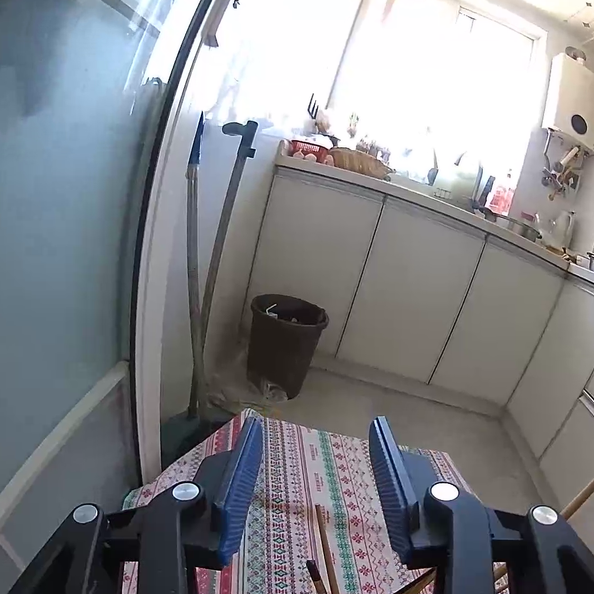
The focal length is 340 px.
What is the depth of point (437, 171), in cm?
146.9
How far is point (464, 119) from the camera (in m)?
1.421
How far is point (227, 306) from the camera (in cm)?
107.0
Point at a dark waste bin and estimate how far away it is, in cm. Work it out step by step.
Pixel: (283, 342)
Edge pixels: (250, 333), (312, 355)
Apparent size = √((312 − 250)² + (355 − 333)²) = 66 px
Physical size ≈ 21.2 cm
Distance from the camera = focal length × physical size / apparent size = 340 × 21.2 / 66 = 109.2 cm
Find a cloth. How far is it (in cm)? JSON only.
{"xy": [329, 465], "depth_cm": 56.2}
